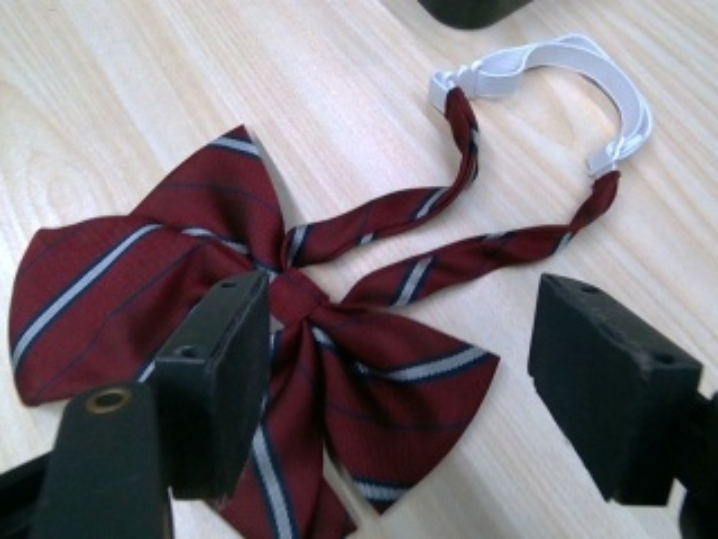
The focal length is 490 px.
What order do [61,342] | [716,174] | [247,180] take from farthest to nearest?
[716,174]
[247,180]
[61,342]

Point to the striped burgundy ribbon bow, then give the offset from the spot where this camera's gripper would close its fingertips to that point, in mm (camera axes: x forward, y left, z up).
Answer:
(299, 297), offset (33, 25, 0)

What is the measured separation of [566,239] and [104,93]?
7.00 inches

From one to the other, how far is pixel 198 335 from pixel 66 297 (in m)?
0.095

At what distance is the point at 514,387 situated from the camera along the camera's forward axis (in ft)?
0.505

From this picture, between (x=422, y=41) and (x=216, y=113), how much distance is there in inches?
3.40

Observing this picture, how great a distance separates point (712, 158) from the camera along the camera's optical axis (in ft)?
0.597

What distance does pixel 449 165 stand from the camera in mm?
178

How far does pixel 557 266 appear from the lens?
16.7 centimetres

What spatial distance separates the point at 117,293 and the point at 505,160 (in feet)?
0.454

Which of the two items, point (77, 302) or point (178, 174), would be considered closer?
point (77, 302)

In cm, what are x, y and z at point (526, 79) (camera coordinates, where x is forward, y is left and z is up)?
(19.1, -6.5, 7.4)

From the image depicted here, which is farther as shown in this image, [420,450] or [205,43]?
[205,43]

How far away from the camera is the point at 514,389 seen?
0.154 m

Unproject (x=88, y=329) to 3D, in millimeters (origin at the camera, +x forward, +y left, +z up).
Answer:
(139, 78, -17)

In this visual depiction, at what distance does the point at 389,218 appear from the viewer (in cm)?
16.7

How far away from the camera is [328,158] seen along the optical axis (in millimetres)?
177

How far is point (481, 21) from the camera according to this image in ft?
0.637
